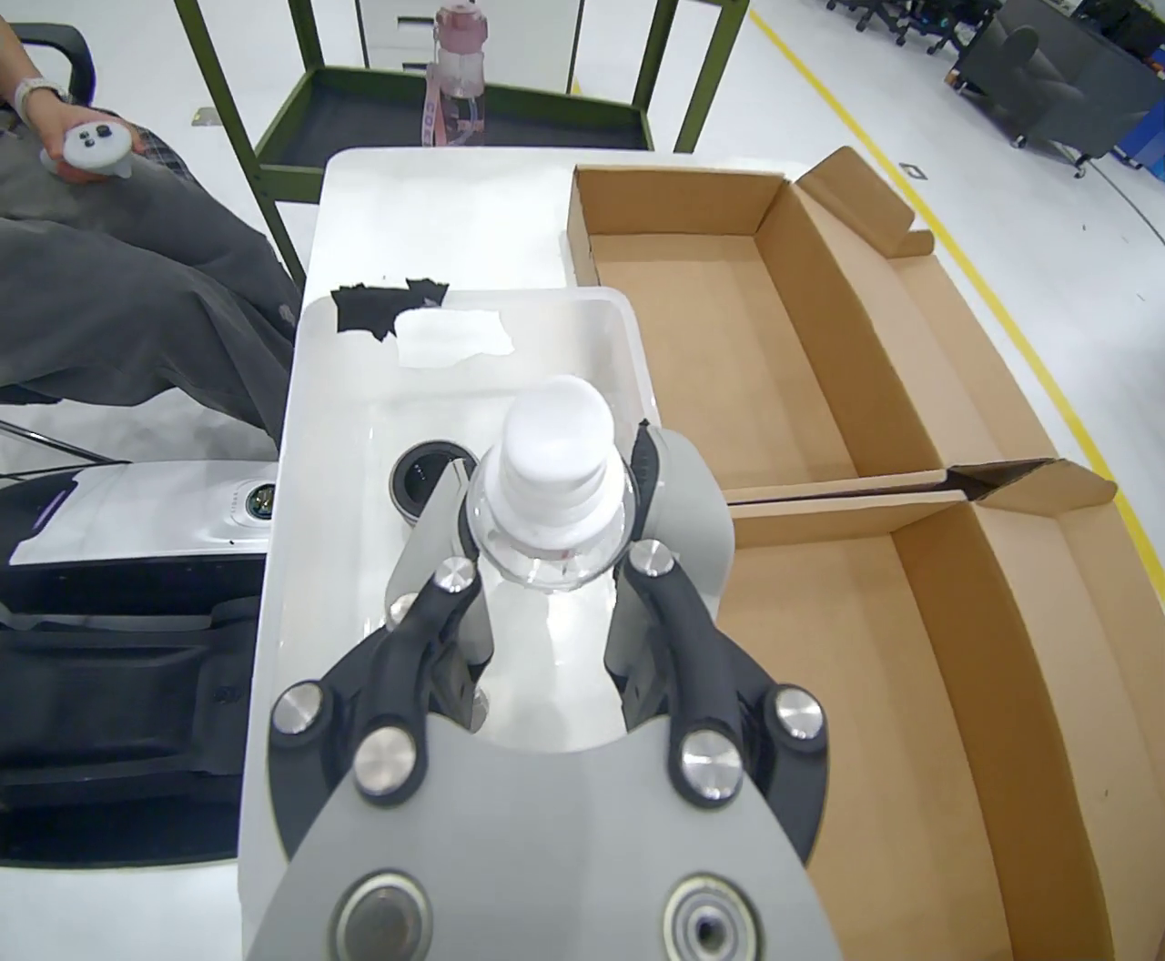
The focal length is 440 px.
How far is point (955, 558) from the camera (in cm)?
27.9
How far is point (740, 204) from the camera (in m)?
0.428
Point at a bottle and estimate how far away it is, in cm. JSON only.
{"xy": [459, 28], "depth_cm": 61.6}
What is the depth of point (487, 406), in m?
0.345
